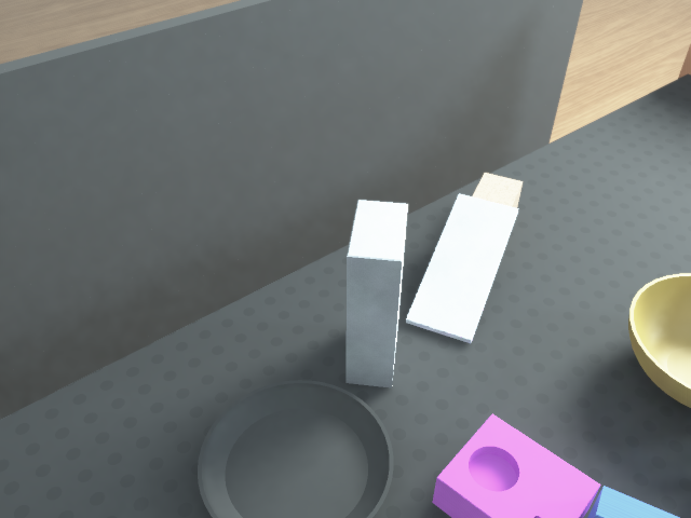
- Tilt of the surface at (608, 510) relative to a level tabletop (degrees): 0 degrees
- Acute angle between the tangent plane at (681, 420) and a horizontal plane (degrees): 0 degrees
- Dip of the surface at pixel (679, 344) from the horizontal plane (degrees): 7 degrees
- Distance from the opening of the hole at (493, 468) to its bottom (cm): 1.1 centimetres
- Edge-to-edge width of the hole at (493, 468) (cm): 3.5 centimetres
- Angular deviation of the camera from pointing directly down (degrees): 48 degrees
